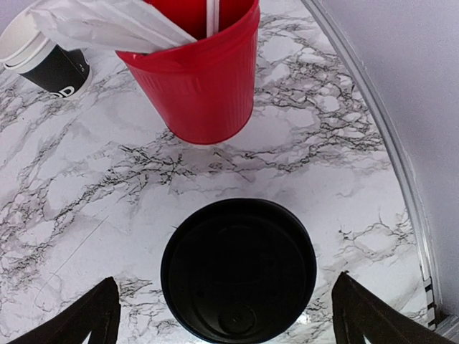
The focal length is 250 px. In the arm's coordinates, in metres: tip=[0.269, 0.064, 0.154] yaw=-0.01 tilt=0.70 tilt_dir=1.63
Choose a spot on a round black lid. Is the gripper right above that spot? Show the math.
Round black lid: pixel (239, 269)
Where the gripper would land: (228, 282)
Gap right in the image ≈ 0.006 m
Gap up in the image ≈ 0.007 m
Image right, in the arm's axes = (cos(yaw), sin(yaw)) = (cos(-0.01), sin(-0.01)) = (1.000, -0.010)
Image up, in the arm's axes = (-sin(yaw), cos(yaw)) = (0.010, 1.000)
Move = gap right * image right + gap up * image up = 0.006 * (1.000, -0.010) + 0.007 * (0.010, 1.000) = (0.006, 0.007) m
Target = tip + move = (0.269, 0.064) + (0.006, 0.007) = (0.275, 0.071) m
Length of the move = sqrt(0.006^2 + 0.007^2) = 0.009 m
Lined up (within 0.02 m)? 0.009 < 0.02, so yes
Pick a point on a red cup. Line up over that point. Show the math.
Red cup: pixel (198, 84)
Where the gripper would land: (228, 282)
Gap right in the image ≈ -0.017 m
Gap up in the image ≈ 0.117 m
Image right, in the arm's axes = (cos(yaw), sin(yaw)) = (cos(-0.01), sin(-0.01)) = (1.000, -0.010)
Image up, in the arm's axes = (-sin(yaw), cos(yaw)) = (0.010, 1.000)
Move = gap right * image right + gap up * image up = -0.017 * (1.000, -0.010) + 0.117 * (0.010, 1.000) = (-0.016, 0.117) m
Target = tip + move = (0.269, 0.064) + (-0.016, 0.117) = (0.253, 0.181) m
Length of the move = sqrt((-0.016)^2 + 0.117^2) = 0.118 m
Lined up already (within 0.02 m)? 0.118 >= 0.02, so no
